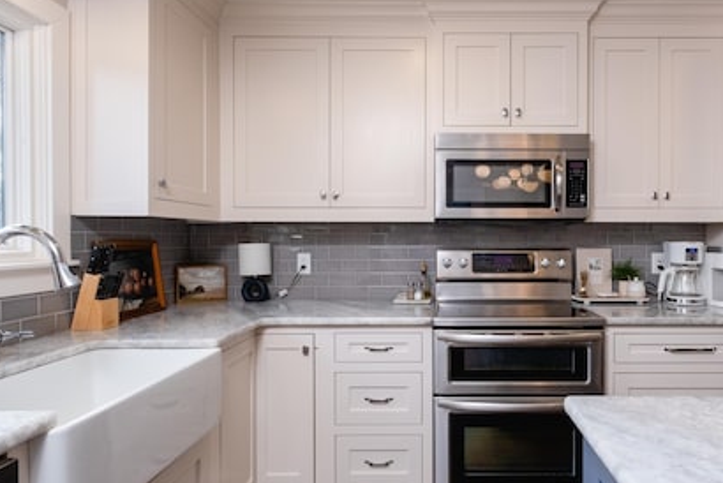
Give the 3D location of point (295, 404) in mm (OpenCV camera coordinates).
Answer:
(-274, 725, 2269)

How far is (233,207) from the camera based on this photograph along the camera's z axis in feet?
8.76

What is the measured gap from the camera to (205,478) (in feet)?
6.00

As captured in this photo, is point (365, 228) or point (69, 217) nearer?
point (69, 217)

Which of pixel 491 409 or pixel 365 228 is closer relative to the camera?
pixel 491 409

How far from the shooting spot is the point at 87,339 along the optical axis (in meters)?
1.91

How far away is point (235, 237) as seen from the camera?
9.78ft

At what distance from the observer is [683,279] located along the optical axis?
7.56 feet

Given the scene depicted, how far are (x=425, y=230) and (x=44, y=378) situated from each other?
1788 millimetres

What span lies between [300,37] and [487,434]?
84.2 inches

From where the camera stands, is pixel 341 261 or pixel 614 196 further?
pixel 341 261

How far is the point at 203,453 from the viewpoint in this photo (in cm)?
182

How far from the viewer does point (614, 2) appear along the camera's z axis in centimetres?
229

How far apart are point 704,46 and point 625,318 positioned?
148 centimetres

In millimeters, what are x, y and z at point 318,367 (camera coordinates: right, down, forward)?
(-173, 562, 2255)

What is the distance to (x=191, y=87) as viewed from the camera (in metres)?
2.42

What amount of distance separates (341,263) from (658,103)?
1.91m

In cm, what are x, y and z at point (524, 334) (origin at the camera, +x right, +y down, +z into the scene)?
(73, 41, 208)

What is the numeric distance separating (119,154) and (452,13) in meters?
1.62

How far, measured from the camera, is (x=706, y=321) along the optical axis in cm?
196

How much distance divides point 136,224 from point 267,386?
1.00m
